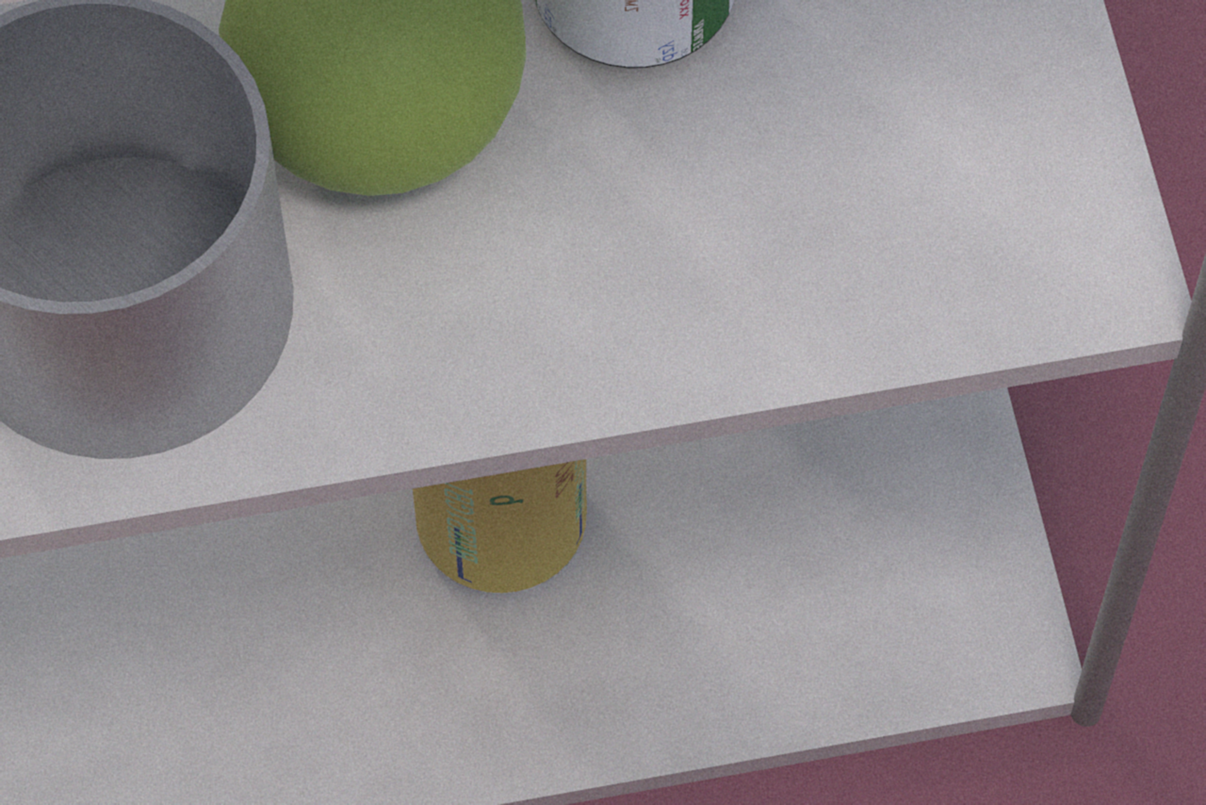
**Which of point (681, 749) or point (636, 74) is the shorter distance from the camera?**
point (636, 74)

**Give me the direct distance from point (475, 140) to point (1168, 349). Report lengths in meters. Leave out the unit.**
0.180

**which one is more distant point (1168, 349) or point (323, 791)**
point (323, 791)

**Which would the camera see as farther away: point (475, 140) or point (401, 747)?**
point (401, 747)

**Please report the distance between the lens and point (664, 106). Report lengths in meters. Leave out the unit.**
0.963

